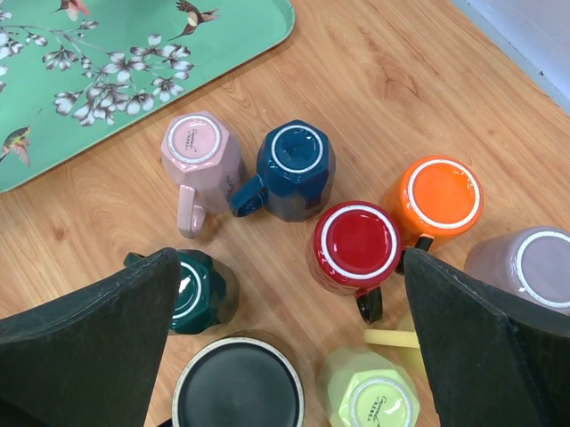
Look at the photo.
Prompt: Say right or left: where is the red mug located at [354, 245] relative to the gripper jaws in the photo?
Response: Right.

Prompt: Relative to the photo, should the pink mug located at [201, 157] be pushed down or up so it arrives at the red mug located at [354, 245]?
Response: Down.

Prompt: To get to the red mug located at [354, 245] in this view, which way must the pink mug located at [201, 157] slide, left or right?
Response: Right.

